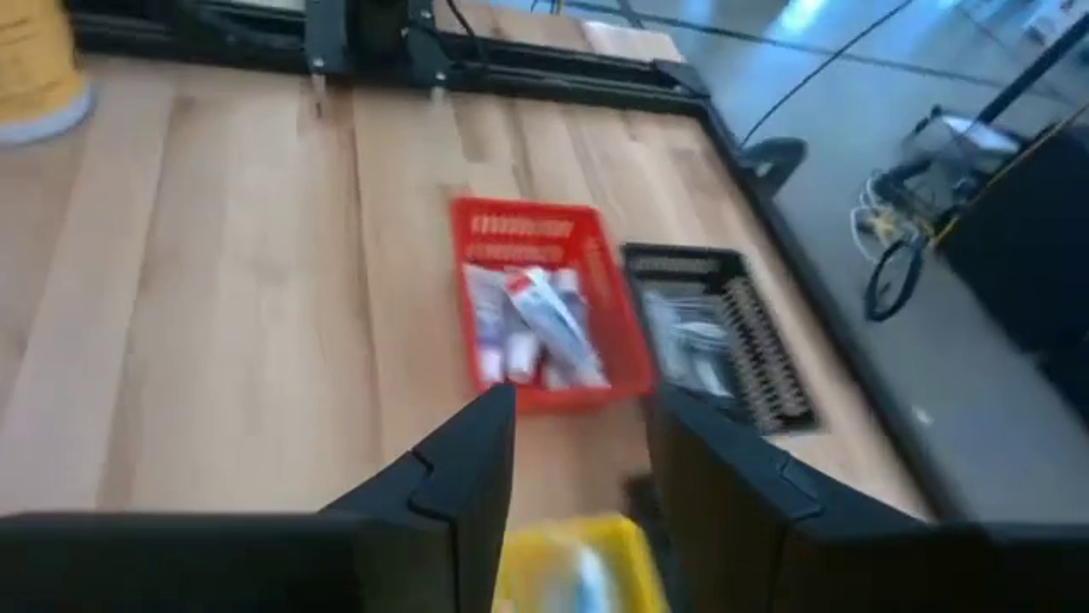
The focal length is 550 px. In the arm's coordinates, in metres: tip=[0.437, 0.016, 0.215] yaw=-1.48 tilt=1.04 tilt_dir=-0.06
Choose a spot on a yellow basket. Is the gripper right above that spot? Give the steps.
Yellow basket: pixel (535, 561)
Going straight down, the gripper lands at: (446, 607)
Error right in the image ~ 0.038 m
Error up in the image ~ 0.017 m
Image right, in the arm's axes = (cos(yaw), sin(yaw)) = (cos(-1.48), sin(-1.48)) = (0.091, -0.996)
Image up, in the arm's axes = (-sin(yaw), cos(yaw)) = (0.996, 0.091)
Move = error right * image right + error up * image up = 0.038 * (0.091, -0.996) + 0.017 * (0.996, 0.091) = (0.020, -0.036) m
Goal = tip + move = (0.437, 0.016) + (0.020, -0.036) = (0.457, -0.020) m
Length of the move = sqrt(0.020**2 + (-0.036)**2) = 0.041 m
Lined up (within 0.02 m)? 0.041 >= 0.02, so no
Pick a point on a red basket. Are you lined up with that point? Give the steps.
Red basket: pixel (513, 232)
Going straight down, the gripper lands at: (446, 607)
Error right in the image ~ 0.018 m
Error up in the image ~ 0.245 m
Image right, in the arm's axes = (cos(yaw), sin(yaw)) = (cos(-1.48), sin(-1.48)) = (0.091, -0.996)
Image up, in the arm's axes = (-sin(yaw), cos(yaw)) = (0.996, 0.091)
Move = error right * image right + error up * image up = 0.018 * (0.091, -0.996) + 0.245 * (0.996, 0.091) = (0.246, 0.004) m
Goal = tip + move = (0.437, 0.016) + (0.246, 0.004) = (0.683, 0.020) m
Length of the move = sqrt(0.246**2 + 0.004**2) = 0.246 m
Lined up (within 0.02 m)? 0.246 >= 0.02, so no
